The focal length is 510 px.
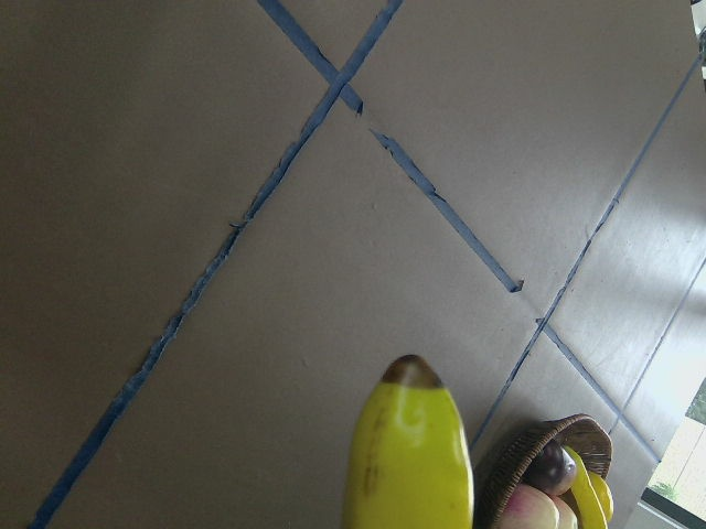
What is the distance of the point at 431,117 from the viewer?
0.38 m

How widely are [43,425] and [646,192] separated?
69.1cm

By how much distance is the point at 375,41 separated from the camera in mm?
331

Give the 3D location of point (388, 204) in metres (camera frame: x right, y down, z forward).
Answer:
(0.026, -0.047, 0.380)

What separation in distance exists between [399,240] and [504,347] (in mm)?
222

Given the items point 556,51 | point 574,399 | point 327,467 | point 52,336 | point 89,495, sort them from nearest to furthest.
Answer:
point 52,336
point 89,495
point 327,467
point 556,51
point 574,399

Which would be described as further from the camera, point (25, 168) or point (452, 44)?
point (452, 44)

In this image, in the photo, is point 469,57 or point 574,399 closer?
point 469,57

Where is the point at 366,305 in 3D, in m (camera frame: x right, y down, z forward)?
(0.010, 0.030, 0.398)

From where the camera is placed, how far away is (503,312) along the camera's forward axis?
0.53m

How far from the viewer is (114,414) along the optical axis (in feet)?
0.96

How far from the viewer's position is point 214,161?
0.943ft

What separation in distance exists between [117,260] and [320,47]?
0.17m

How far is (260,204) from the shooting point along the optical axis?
1.028ft

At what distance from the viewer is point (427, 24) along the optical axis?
1.159 ft

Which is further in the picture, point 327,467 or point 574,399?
point 574,399

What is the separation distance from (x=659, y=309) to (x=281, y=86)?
760 millimetres

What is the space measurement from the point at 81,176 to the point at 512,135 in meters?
0.34

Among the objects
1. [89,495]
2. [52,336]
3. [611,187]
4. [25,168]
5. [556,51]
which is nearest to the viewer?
[25,168]

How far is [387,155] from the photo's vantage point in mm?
365

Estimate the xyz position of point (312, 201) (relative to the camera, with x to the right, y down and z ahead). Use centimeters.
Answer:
(-2.7, -4.4, 33.7)

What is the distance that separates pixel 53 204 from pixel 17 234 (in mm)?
21

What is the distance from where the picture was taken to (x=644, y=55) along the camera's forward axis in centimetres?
55.3
